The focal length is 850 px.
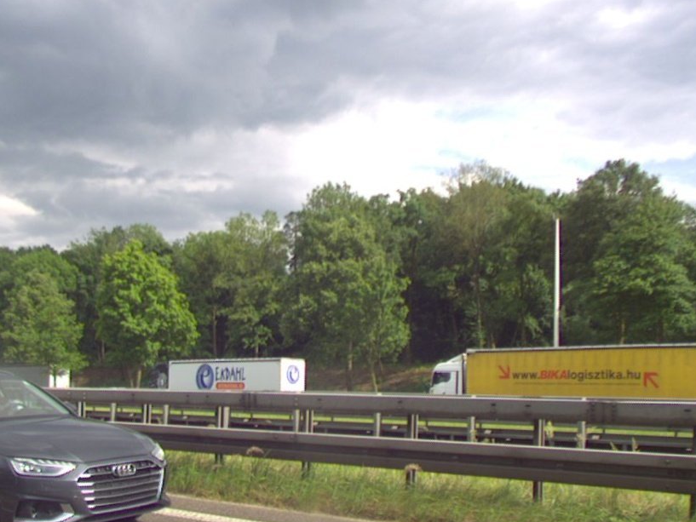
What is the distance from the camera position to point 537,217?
6698 centimetres

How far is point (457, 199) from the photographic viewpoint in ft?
230

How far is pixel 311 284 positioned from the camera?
6601 cm

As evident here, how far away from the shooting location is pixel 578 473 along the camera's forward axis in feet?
24.8

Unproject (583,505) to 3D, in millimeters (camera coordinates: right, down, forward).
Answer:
(2184, 2239, 8151)

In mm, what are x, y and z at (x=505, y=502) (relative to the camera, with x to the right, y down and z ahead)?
(1442, 2179, 7930)

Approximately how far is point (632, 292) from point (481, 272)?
2036 centimetres

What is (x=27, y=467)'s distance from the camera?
6.48 meters

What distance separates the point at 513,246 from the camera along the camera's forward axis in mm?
67191

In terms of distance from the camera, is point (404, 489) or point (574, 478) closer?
point (574, 478)

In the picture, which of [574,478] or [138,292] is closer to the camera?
[574,478]

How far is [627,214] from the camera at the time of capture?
59.7 meters

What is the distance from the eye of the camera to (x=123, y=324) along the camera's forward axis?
51.7 m

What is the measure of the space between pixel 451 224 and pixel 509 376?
21.3 metres

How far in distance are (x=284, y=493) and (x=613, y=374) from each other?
3840cm

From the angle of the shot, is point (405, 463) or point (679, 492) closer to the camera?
point (679, 492)

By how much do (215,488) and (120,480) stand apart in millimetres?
2425

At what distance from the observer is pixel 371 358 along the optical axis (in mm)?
40869

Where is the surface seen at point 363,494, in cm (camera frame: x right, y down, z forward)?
(15, 224, 831)

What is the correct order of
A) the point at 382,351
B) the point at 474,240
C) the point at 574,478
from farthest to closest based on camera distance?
the point at 474,240, the point at 382,351, the point at 574,478

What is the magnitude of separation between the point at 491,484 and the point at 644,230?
49504 mm

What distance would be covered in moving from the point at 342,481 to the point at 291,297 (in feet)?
197

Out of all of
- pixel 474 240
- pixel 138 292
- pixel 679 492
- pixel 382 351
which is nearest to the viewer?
pixel 679 492
